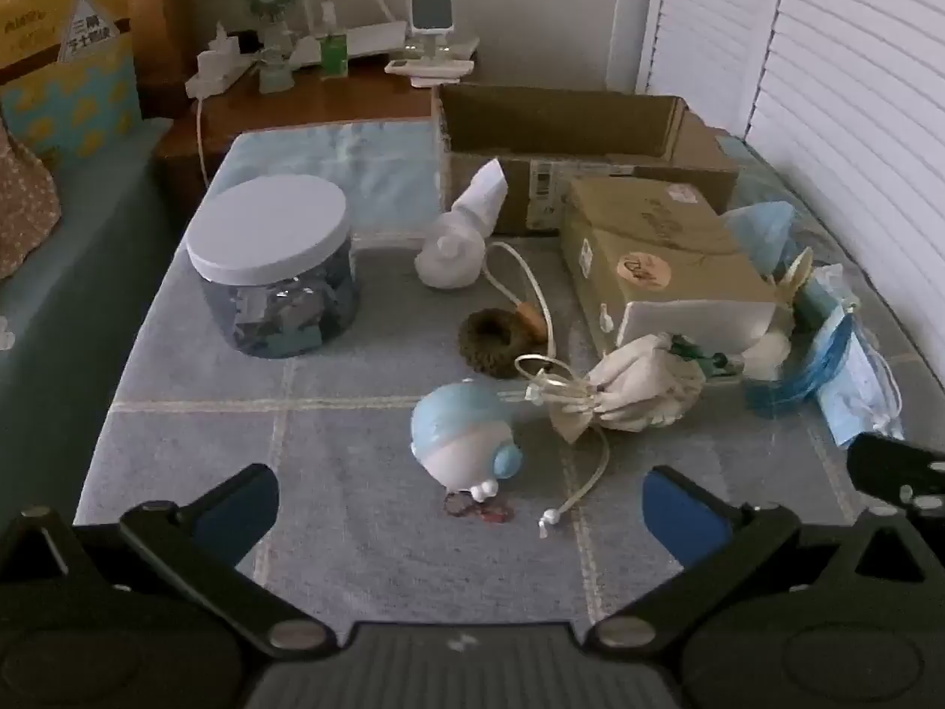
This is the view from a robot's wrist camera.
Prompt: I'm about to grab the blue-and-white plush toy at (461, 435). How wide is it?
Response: The blue-and-white plush toy at (461, 435): about 5 cm.

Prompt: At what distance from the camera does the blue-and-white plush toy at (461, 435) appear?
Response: Close to 24 cm.

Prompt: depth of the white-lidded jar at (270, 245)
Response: About 28 cm from the camera.

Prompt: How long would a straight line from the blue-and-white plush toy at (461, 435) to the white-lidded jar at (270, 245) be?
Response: About 14 cm, straight-line.

